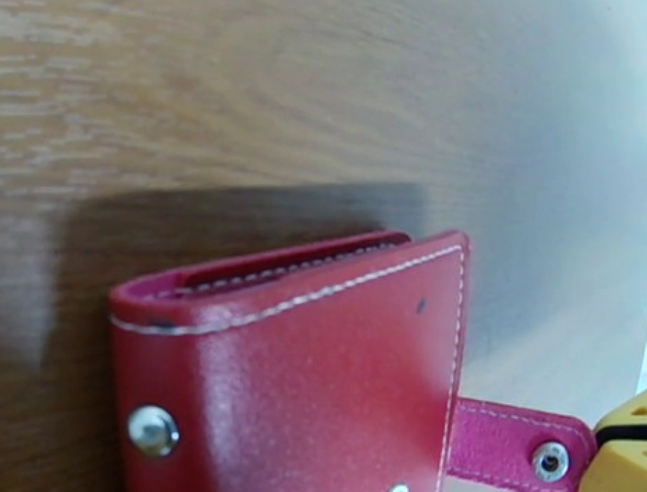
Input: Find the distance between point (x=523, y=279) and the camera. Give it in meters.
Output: 0.18m
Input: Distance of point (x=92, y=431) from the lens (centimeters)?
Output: 7cm
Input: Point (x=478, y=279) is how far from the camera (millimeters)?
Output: 155mm
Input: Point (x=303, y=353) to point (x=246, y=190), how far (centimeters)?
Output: 3cm
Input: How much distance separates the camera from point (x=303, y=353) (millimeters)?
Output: 78mm
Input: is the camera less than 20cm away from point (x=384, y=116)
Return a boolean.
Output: true
